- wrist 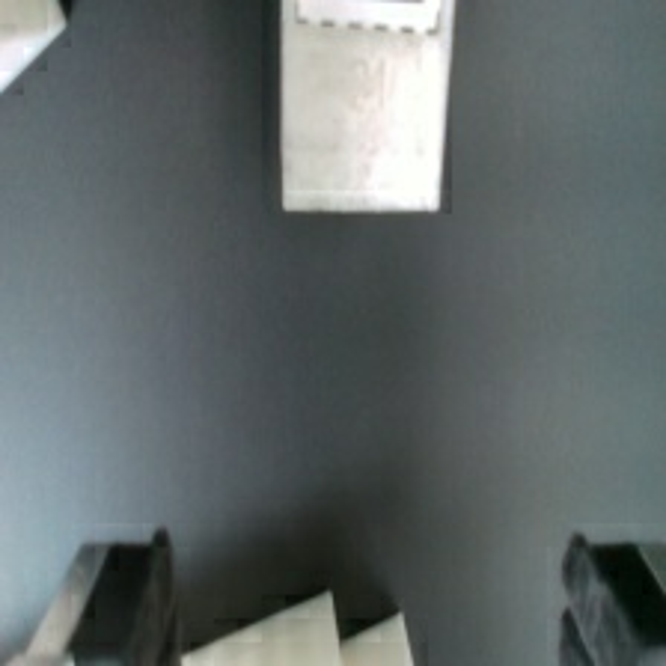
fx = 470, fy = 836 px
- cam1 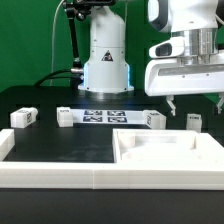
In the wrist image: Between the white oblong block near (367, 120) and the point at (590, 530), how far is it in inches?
Around 4.6 inches.
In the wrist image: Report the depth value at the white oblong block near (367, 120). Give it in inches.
Around 3.3 inches.
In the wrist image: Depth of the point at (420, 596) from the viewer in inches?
Around 5.8 inches.
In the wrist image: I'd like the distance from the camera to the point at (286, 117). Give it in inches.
Around 3.2 inches.
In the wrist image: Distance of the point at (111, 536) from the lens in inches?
Around 5.1 inches.
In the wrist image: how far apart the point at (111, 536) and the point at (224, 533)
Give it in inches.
Around 1.2 inches.
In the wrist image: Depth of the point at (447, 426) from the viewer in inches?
Around 5.4 inches.
